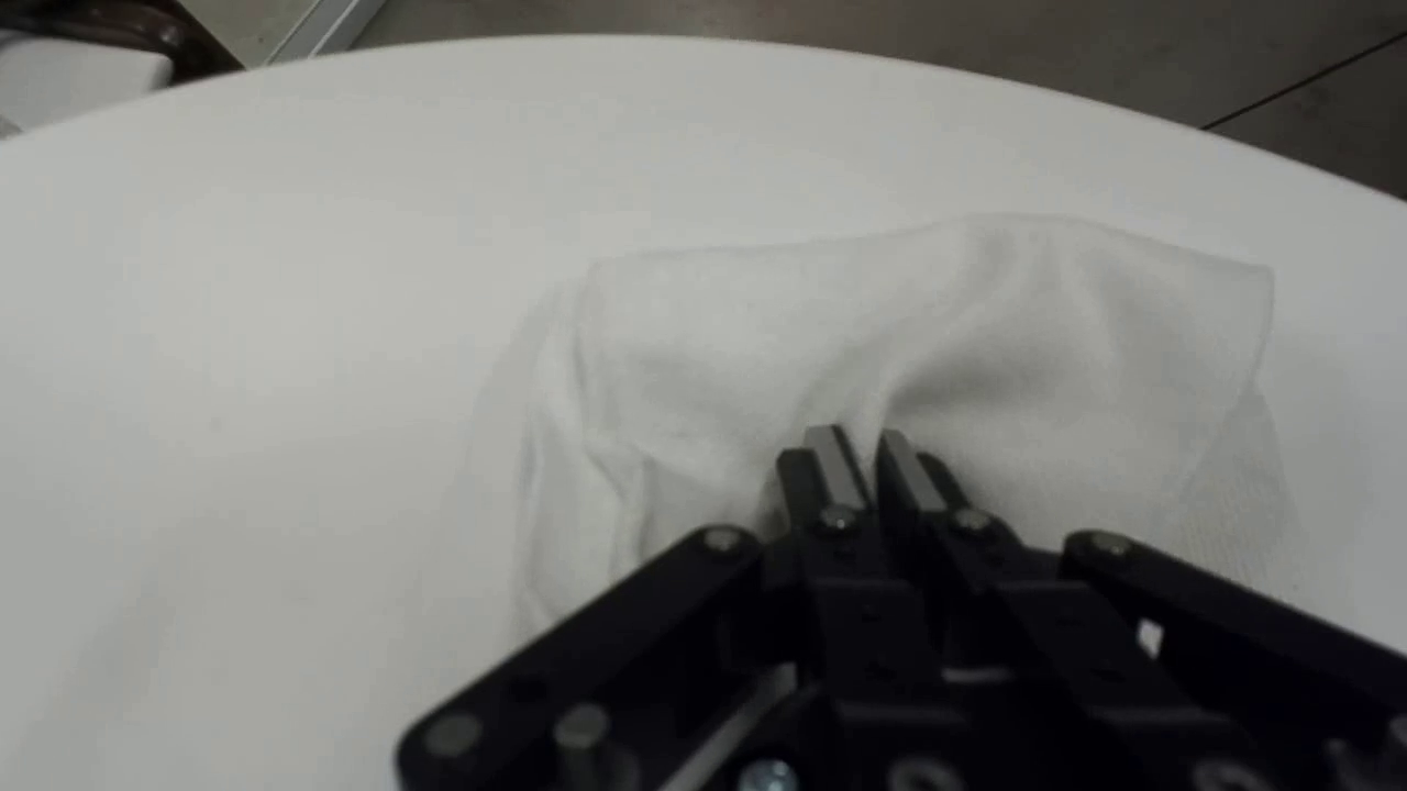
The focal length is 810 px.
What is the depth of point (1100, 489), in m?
0.15
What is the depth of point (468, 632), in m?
0.18
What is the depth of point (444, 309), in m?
0.22
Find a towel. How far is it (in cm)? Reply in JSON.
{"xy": [726, 331], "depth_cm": 17.8}
